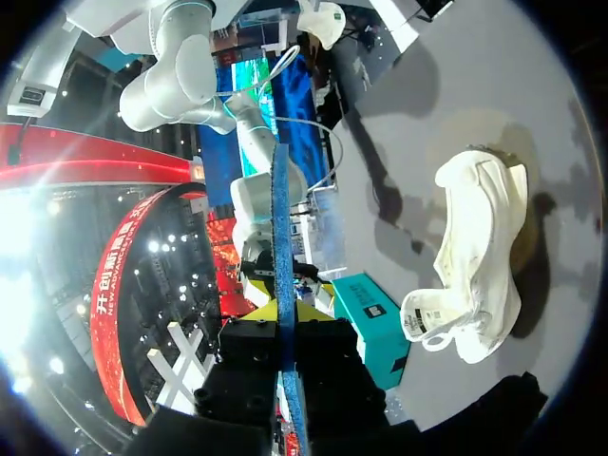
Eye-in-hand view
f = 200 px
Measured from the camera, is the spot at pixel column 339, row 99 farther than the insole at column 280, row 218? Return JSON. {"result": true}
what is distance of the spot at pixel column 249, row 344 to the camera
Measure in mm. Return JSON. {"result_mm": 71}
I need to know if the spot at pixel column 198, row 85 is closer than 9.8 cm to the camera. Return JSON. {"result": false}
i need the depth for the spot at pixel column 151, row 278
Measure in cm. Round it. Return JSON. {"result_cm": 429}
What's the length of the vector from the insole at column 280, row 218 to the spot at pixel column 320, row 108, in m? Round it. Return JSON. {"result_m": 3.33}
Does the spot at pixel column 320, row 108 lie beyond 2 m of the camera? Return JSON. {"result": true}
